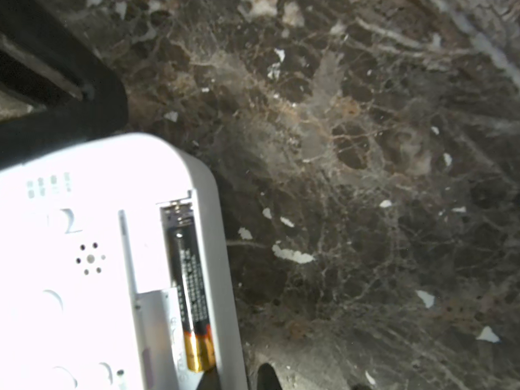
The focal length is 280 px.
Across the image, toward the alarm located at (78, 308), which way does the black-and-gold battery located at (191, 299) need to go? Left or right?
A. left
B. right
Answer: A.
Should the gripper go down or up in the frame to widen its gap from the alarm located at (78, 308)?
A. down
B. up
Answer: A.
